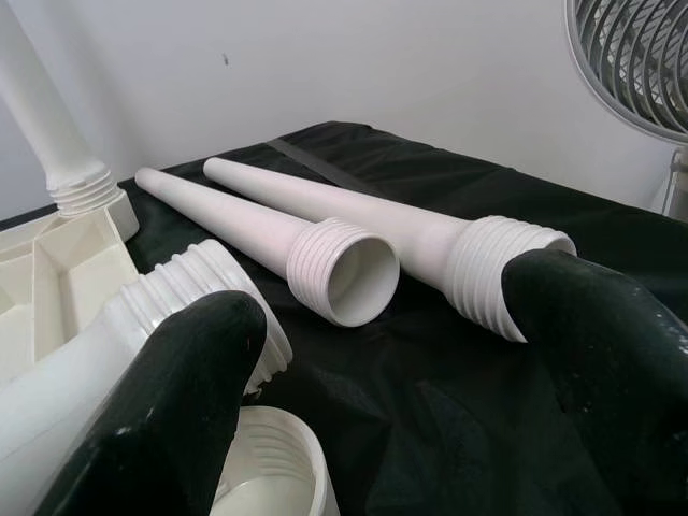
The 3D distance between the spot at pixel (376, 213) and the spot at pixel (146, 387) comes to 20 centimeters.
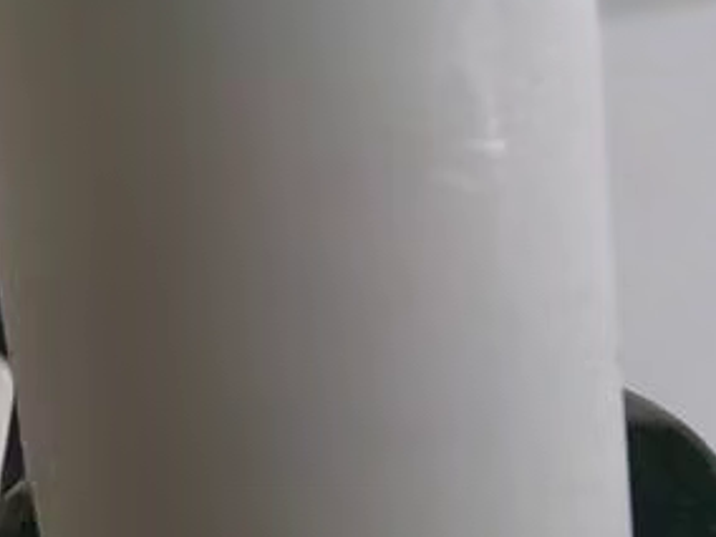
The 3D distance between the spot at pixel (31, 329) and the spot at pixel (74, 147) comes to 1 centimeter.
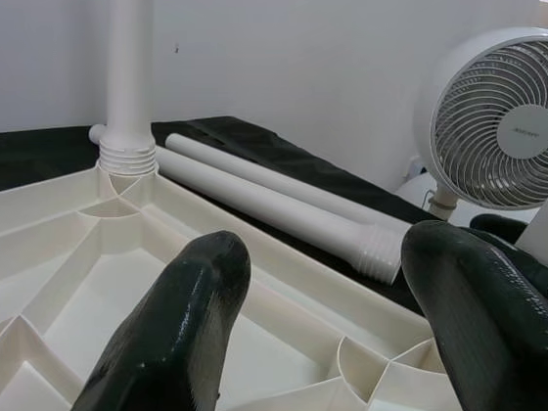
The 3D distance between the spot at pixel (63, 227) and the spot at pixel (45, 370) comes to 12 centimeters.
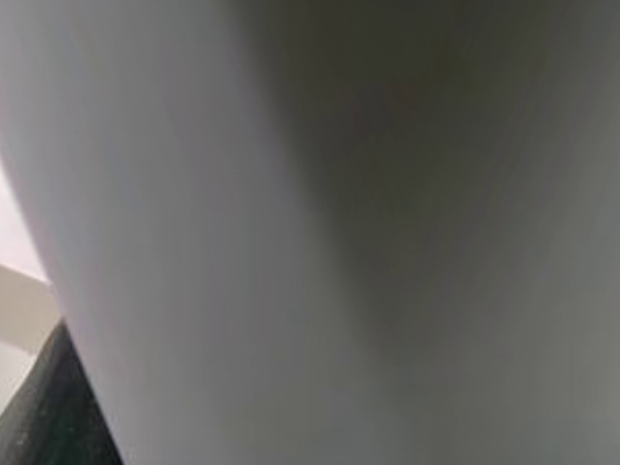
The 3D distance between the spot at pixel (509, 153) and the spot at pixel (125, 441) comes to 3 centimeters.
